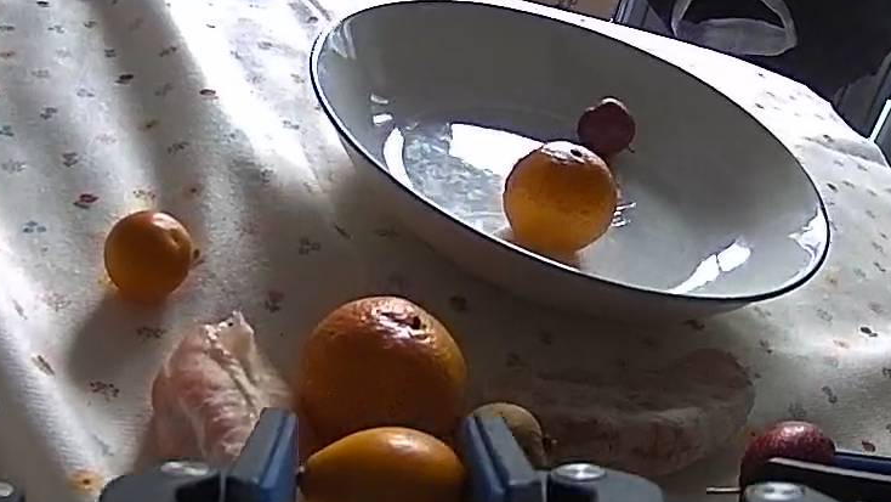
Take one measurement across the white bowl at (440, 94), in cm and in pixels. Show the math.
Physical span ≈ 19.2 cm
Edge pixels: (311, 59), (815, 270)
Span in pixels = √((815 − 311)² + (270 − 59)²) = 546 px
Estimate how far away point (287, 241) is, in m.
0.279
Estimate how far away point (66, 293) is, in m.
0.246
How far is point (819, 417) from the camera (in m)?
0.274
